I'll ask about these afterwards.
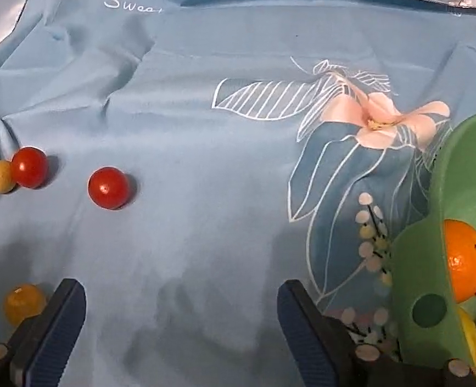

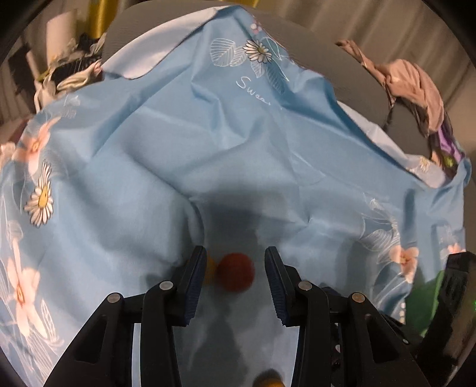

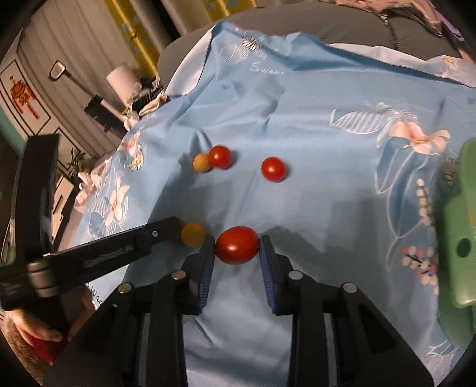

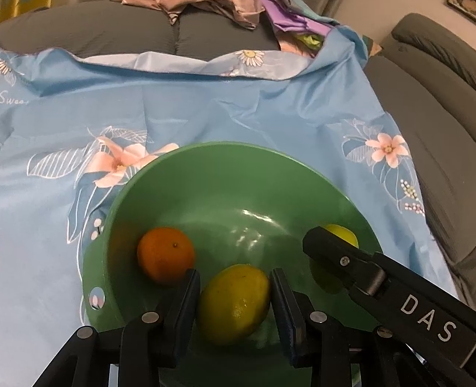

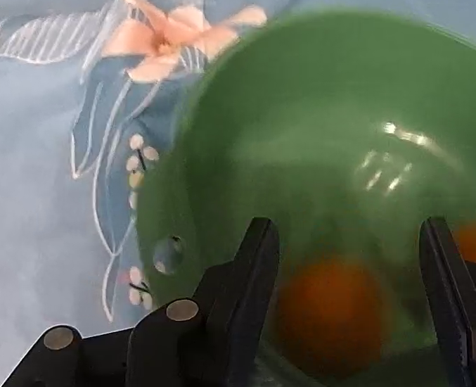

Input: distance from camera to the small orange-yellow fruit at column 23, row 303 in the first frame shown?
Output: 149 mm
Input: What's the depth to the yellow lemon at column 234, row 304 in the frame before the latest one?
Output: 92 mm
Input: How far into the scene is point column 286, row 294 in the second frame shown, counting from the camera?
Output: 72 mm
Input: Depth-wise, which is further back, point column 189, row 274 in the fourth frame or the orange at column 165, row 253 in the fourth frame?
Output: the orange at column 165, row 253 in the fourth frame
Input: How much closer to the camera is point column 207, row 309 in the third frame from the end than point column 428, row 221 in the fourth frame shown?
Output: 304 mm
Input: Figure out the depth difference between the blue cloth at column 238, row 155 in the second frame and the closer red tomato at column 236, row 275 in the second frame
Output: 57 mm
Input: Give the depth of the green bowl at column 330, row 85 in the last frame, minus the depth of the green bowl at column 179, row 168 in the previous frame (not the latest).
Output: 52 mm
